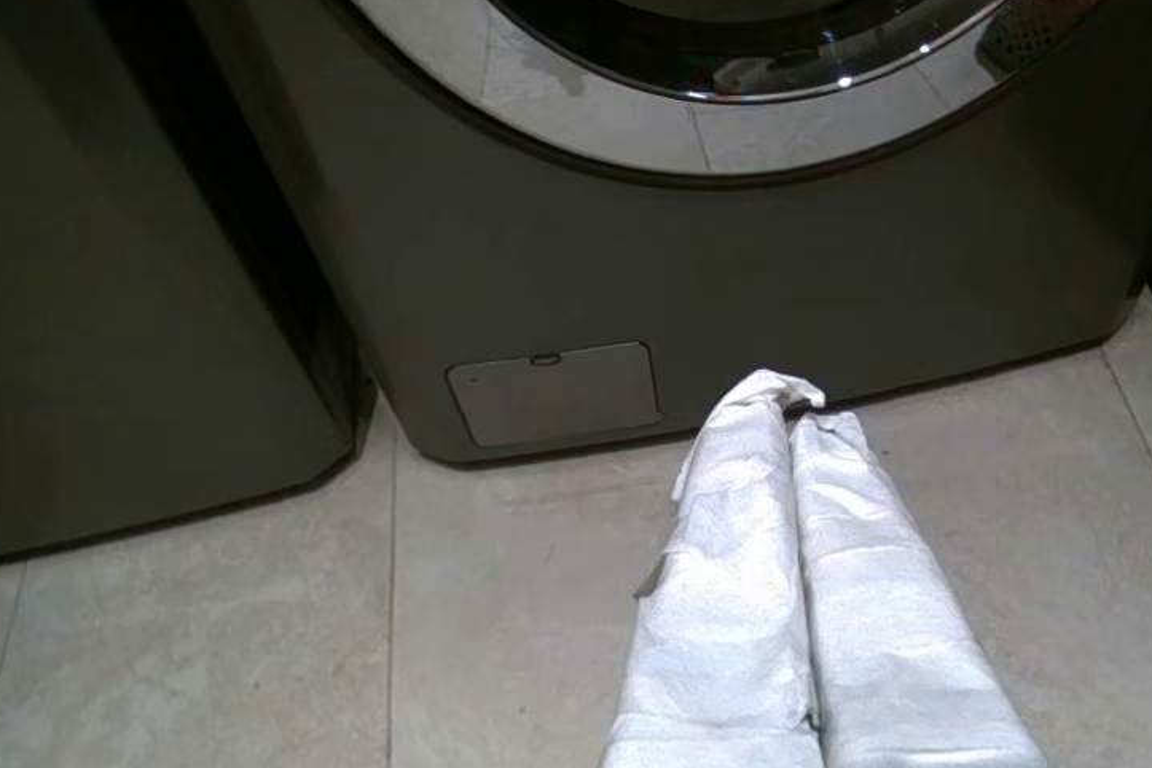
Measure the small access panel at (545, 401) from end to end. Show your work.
Real span: about 16.0 cm
Edges: (461, 413), (653, 387)
Apparent span = sqrt((653 - 461)^2 + (413 - 387)^2) = 194 px
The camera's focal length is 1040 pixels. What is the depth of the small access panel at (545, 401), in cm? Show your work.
Distance = focal length * real span / apparent span = 1040 * 16.0 / 194 = 85.8 cm
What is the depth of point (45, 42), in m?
0.561
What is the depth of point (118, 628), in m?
0.866
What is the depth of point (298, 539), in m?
0.903
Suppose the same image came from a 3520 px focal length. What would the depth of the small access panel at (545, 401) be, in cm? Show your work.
Distance = focal length * real span / apparent span = 3520 * 16.0 / 194 = 290.3 cm
